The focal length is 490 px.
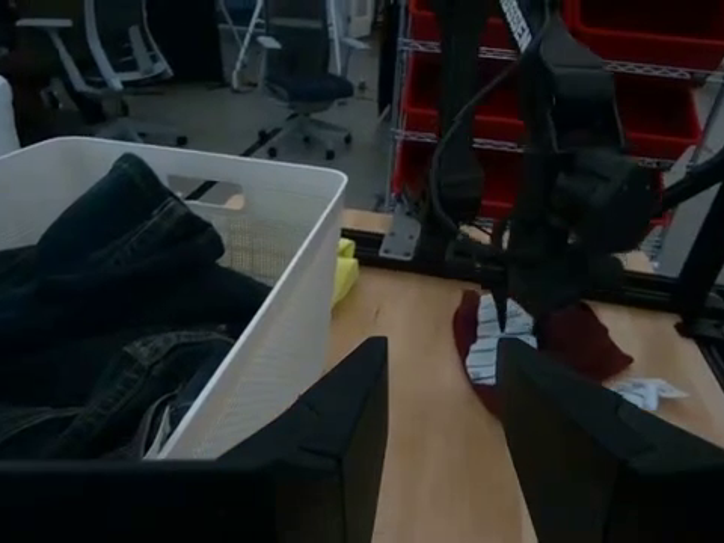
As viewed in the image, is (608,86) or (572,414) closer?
(572,414)

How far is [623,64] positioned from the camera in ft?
5.630

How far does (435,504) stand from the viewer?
1.326 feet

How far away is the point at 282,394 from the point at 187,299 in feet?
0.313

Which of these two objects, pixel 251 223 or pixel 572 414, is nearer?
pixel 572 414

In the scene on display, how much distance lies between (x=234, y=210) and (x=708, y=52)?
75.30 inches

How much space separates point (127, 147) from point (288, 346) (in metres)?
0.263

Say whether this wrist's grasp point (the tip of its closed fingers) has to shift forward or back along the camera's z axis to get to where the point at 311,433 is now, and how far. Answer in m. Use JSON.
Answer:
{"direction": "back", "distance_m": 0.044}

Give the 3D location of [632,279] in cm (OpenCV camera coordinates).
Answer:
(40.5, 1.2, 69.7)

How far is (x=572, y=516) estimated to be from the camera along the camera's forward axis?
2.71 inches

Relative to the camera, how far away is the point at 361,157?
3.272m

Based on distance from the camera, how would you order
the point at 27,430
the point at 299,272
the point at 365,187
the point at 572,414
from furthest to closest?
1. the point at 365,187
2. the point at 299,272
3. the point at 27,430
4. the point at 572,414

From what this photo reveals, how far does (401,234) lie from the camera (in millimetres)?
771

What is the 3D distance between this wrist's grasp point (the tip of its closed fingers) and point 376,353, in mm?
20

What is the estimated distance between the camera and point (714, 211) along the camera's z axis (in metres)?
0.581

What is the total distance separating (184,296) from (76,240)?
0.080 metres

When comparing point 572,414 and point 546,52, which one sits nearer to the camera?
point 572,414

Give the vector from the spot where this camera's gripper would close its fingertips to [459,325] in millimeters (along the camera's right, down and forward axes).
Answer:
(102, 46, 490)

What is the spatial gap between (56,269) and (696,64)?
2067 mm

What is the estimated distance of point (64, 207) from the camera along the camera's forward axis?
19.43 inches

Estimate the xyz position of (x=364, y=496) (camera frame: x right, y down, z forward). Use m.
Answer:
(0.000, 0.035, 0.075)

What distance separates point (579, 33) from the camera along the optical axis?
1675 millimetres

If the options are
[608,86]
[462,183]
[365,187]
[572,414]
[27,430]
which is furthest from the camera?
[365,187]

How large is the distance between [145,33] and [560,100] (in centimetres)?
335.5

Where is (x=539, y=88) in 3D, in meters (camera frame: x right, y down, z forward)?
(0.153, -0.158, 0.409)

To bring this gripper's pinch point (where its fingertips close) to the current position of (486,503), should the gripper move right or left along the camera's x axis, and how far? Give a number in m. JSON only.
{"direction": "right", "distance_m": 0.088}

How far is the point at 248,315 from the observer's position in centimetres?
37.0
